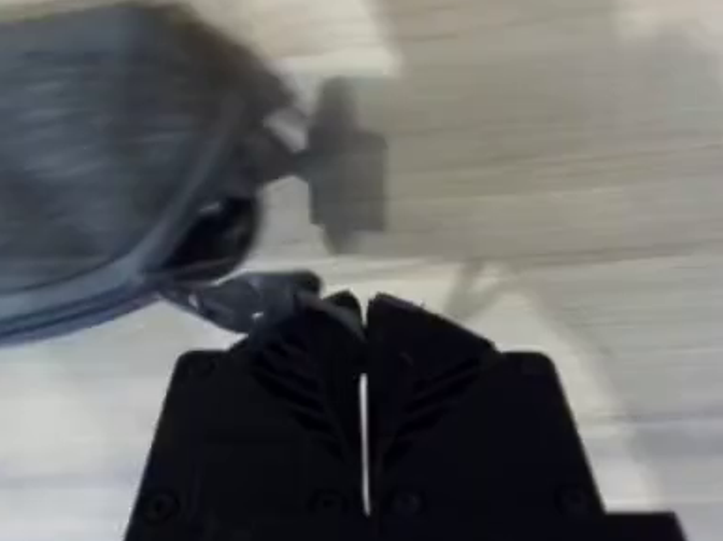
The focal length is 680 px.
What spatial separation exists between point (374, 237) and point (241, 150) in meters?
0.07

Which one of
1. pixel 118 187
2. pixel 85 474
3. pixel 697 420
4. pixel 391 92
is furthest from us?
pixel 85 474

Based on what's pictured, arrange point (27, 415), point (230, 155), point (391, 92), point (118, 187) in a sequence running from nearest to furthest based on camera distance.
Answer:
point (118, 187) < point (230, 155) < point (391, 92) < point (27, 415)

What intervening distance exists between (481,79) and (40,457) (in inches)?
11.03

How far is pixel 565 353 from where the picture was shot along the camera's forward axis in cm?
28.2

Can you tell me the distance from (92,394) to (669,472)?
0.27 m

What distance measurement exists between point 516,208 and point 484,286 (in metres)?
0.04

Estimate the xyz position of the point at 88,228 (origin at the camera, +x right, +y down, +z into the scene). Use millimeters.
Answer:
(-69, -11, 173)

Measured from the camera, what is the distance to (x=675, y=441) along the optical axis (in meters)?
0.31

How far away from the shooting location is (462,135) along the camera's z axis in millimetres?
232

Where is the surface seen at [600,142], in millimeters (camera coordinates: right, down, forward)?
(80, -43, 230)

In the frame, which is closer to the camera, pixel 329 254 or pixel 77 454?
pixel 329 254

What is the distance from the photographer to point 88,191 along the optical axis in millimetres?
174

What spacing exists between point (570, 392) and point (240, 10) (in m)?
0.20

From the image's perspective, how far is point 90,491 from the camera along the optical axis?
13.94 inches

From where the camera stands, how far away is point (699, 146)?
22.8 centimetres

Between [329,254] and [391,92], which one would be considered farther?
[329,254]

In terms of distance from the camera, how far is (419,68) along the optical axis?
0.22 metres

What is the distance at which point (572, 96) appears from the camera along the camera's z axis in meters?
0.22

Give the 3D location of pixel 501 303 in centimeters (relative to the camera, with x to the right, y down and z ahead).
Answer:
(5.5, 1.3, 26.9)

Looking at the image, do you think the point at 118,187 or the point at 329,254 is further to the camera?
the point at 329,254

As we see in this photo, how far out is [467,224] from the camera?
0.25m

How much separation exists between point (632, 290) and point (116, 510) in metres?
0.28
